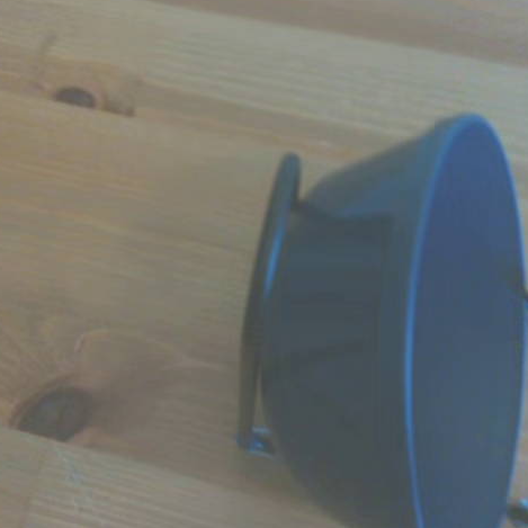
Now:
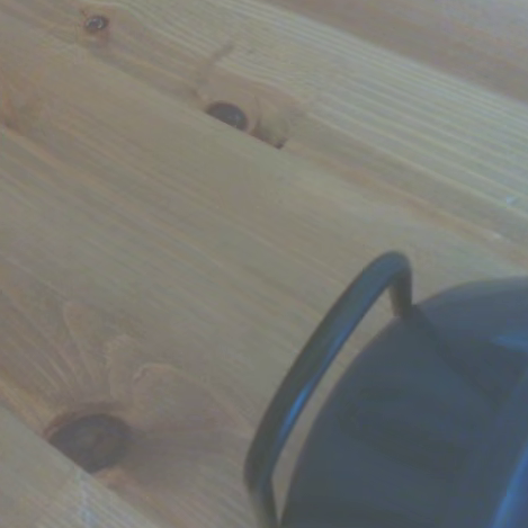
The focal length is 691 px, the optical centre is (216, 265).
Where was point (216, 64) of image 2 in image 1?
[48, 55]
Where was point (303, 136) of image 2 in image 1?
[148, 101]
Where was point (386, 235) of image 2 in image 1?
[244, 166]
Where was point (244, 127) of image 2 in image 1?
[94, 105]
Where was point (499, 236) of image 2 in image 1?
[329, 142]
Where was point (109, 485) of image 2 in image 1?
[86, 443]
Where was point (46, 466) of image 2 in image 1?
[24, 449]
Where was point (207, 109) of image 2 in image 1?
[55, 97]
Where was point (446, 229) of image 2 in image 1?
[288, 148]
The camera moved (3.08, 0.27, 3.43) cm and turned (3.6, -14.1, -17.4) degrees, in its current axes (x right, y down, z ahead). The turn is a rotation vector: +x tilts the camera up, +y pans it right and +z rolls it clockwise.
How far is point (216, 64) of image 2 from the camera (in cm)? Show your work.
Match in image 1: (48, 55)
Lens distortion: small
Corrected for the turn = (48, 55) rotated by (-3.6, 14.1, 17.4) degrees = (281, 91)
Parallax in x = 281 - 216 = 65 px
Pixels from centre = 281 - 216 = 65 px
Depth = (focal length × move right - pixels from centre × move ahead) / parallax = (691 × 3.08 - 65 × 3.43) / 65 = (2128.28 - 222.95) / 65 = 1905.33 / 65 = 29.3 cm
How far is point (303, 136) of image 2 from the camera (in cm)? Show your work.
Match in image 1: (148, 101)
Lens distortion: small
Corrected for the turn = (148, 101) rotated by (-3.6, 14.1, 17.4) degrees = (362, 157)
Parallax in x = 362 - 303 = 59 px
Pixels from centre = 362 - 216 = 146 px
Depth = (focal length × move right - pixels from centre × move ahead) / parallax = (691 × 3.08 - 146 × 3.43) / 59 = (2128.28 - 500.78) / 59 = 1627.5 / 59 = 27.6 cm
